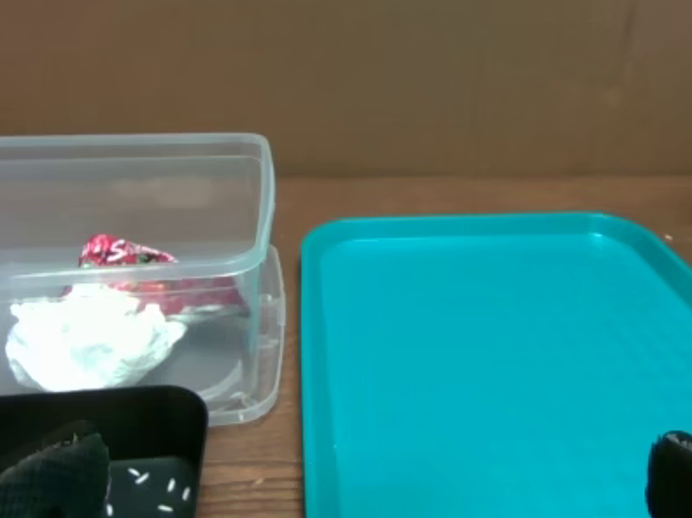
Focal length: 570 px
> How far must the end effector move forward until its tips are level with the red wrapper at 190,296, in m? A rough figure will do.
around 0.17 m
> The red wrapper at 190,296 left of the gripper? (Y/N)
Y
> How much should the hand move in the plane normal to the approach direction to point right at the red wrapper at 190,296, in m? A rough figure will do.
0.09 m left / 0.07 m down
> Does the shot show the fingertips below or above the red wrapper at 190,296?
below
